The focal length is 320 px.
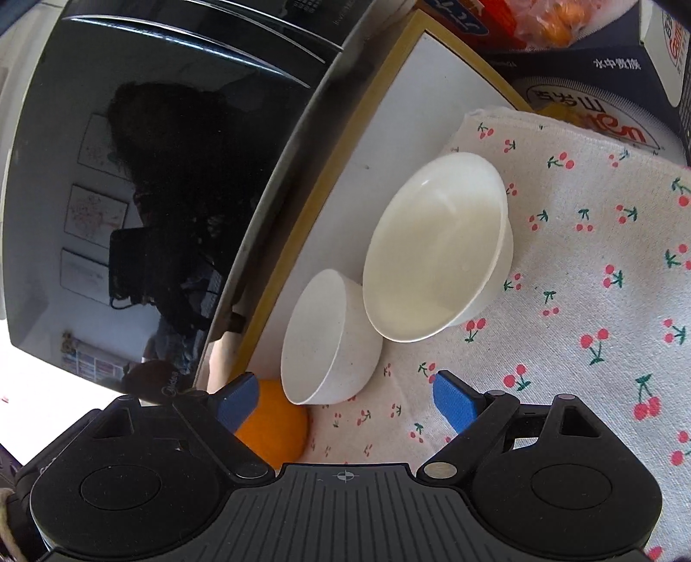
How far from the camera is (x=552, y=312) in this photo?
13.2 centimetres

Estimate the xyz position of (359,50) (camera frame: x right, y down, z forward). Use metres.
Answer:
(0.011, -0.208, 0.213)

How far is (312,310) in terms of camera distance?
288mm

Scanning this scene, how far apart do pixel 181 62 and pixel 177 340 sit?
232 millimetres

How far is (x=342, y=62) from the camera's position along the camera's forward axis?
0.618ft

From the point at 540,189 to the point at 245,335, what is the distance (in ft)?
0.977

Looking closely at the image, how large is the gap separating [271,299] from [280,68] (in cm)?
21.2

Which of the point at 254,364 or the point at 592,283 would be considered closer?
the point at 592,283

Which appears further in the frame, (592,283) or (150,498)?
(592,283)

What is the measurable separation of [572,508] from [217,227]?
9.79 inches

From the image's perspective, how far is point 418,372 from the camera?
20.5 cm

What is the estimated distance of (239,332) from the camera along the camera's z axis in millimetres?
349

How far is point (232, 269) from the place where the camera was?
0.243 meters

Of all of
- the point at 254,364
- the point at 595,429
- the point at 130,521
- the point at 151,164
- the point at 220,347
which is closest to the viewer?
the point at 130,521

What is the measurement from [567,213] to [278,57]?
200 millimetres

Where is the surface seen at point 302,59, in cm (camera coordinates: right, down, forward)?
(-3.0, -16.0, 17.2)

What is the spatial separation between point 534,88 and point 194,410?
0.570 meters

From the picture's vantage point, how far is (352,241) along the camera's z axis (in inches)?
11.78

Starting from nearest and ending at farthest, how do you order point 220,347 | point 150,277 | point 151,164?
point 151,164
point 150,277
point 220,347

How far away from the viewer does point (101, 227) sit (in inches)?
7.83

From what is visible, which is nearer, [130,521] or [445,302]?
[130,521]

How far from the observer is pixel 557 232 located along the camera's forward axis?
13.9 cm

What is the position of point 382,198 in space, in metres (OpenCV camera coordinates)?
(0.033, -0.091, 0.284)
